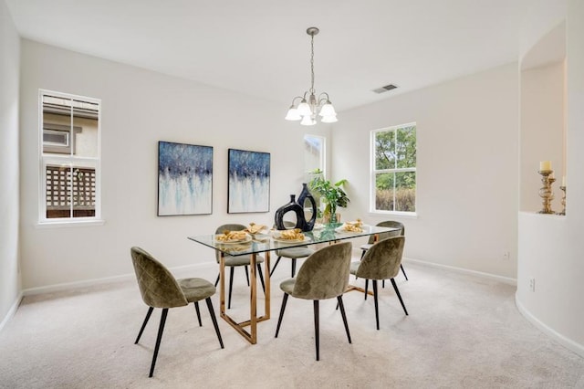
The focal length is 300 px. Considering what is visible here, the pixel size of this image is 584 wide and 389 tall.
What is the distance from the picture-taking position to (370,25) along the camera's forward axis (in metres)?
2.94

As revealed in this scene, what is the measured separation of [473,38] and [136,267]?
12.9 ft

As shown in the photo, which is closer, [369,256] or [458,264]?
[369,256]

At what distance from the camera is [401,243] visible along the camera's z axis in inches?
105

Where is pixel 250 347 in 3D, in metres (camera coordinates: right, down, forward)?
(-0.32, 1.16, 2.25)

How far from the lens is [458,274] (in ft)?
14.0

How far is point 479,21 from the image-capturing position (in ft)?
9.52

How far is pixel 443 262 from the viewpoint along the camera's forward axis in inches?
178

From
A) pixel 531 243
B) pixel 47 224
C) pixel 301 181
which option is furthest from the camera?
pixel 301 181

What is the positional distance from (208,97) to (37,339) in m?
3.55

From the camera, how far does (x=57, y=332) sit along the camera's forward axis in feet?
8.15

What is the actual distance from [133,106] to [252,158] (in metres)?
1.88

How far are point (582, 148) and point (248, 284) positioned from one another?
3411mm

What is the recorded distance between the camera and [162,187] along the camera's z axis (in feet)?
13.6

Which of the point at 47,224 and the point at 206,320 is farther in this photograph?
the point at 47,224

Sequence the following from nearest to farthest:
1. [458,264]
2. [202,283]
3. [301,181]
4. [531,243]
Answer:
[202,283] < [531,243] < [458,264] < [301,181]

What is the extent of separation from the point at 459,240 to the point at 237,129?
3836mm

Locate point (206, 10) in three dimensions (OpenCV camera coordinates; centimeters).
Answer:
(-78, -169, 272)

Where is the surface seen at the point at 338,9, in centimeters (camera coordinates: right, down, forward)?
(42, -168, 270)

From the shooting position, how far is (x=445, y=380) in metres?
1.89

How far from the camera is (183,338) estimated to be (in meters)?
2.40

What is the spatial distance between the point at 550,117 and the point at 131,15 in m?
4.30
